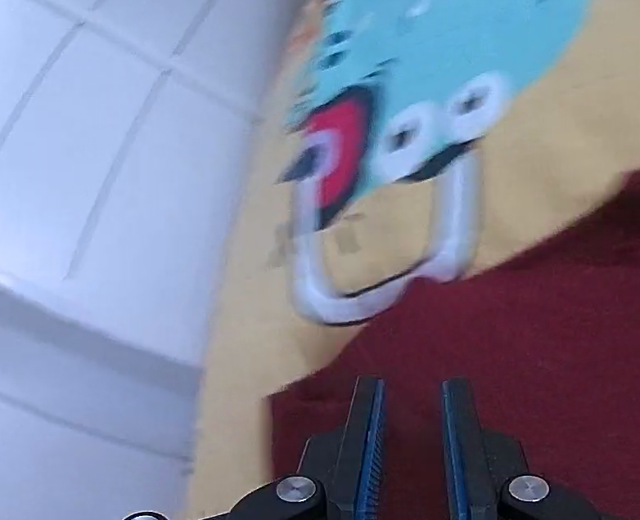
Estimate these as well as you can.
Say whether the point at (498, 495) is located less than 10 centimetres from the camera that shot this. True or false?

true

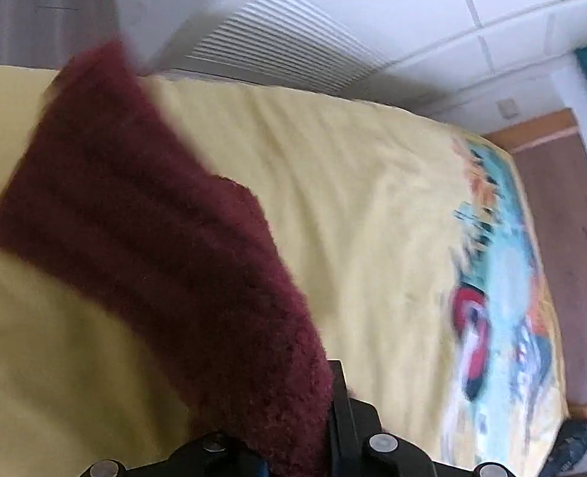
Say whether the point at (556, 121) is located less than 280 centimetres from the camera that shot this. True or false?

true

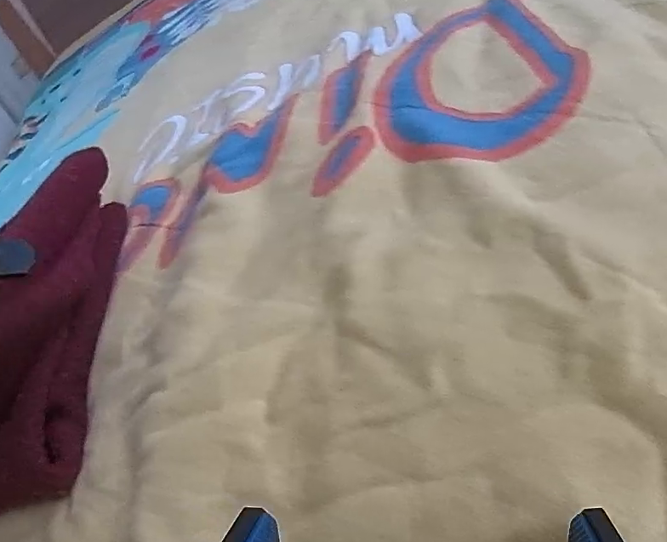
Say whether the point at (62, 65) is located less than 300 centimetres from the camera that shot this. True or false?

true

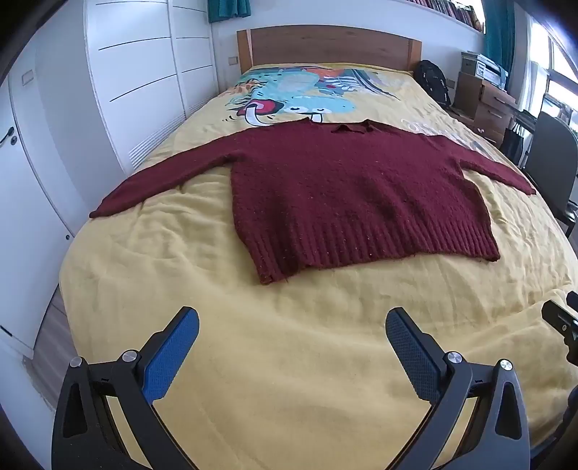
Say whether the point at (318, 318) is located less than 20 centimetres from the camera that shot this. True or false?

false

